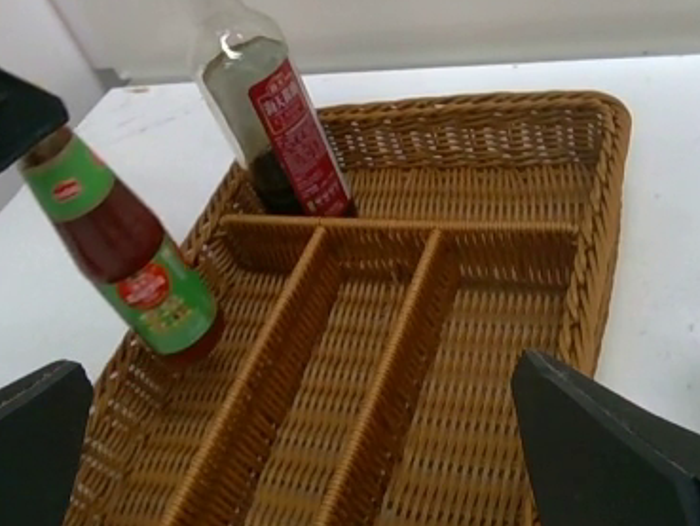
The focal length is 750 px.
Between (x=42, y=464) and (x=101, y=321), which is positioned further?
(x=101, y=321)

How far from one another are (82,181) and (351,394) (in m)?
0.205

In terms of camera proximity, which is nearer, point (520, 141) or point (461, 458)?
point (461, 458)

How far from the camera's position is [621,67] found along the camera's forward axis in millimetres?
614

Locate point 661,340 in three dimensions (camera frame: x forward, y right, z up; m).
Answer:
(0.432, 0.178, -0.045)

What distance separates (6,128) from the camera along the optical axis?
0.310 metres

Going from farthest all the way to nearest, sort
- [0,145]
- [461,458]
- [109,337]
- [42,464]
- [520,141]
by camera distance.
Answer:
[109,337], [520,141], [461,458], [0,145], [42,464]

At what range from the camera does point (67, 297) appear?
0.649 meters

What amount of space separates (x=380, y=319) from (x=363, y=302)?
2.1 cm

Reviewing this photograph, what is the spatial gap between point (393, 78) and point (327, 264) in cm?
27.8

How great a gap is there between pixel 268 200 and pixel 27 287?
29.3 centimetres

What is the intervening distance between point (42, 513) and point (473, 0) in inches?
25.60

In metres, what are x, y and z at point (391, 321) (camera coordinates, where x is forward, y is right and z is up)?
(0.495, 0.027, -0.039)

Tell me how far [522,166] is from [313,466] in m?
0.265

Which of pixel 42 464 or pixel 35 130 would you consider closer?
pixel 42 464

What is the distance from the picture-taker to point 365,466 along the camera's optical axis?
38.9 cm

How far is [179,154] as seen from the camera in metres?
0.748

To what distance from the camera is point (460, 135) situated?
1.834 ft

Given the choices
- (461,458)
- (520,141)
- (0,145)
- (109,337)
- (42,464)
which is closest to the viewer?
(42,464)

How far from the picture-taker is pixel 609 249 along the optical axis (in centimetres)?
41.5

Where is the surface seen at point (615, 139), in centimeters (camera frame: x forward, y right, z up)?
(46.5, 16.3, 7.6)

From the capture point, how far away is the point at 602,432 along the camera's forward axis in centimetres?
10.2

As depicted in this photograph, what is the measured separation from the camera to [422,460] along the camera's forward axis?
419 mm
